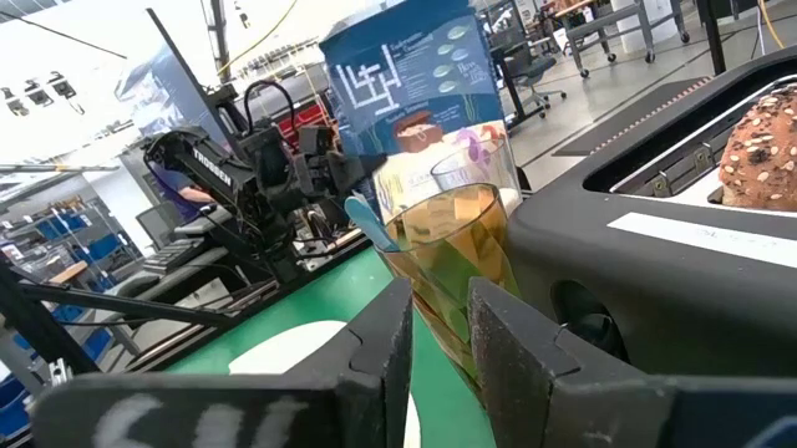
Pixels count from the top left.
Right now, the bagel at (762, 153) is 15.1 centimeters from the gripper tips.
